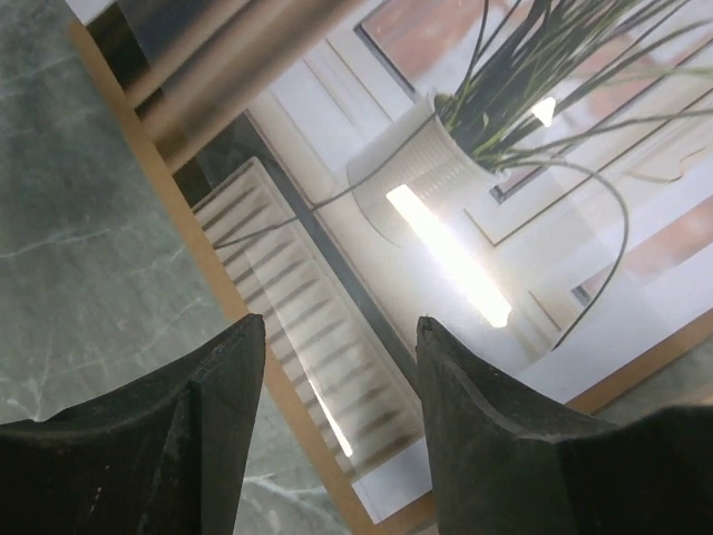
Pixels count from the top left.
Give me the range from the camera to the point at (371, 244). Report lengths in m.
about 0.190 meters
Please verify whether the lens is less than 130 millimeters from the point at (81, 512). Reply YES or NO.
YES
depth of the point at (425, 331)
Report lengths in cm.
about 12.8 centimeters
